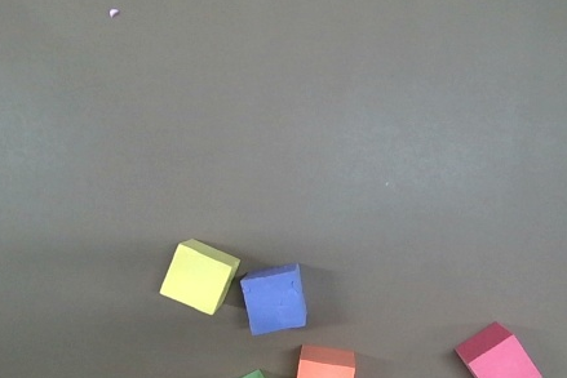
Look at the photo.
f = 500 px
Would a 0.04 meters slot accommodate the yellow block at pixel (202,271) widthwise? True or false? false
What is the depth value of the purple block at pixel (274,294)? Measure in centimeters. Approximately 53.6 centimeters.
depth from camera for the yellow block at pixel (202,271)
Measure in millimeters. Around 533 millimeters.
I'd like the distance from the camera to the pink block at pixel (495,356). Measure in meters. 0.539 meters, roughly.
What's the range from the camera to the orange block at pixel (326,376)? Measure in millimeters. Roughly 544 millimeters from the viewpoint.
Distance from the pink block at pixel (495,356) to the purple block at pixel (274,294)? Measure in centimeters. It comes to 24.7 centimeters.
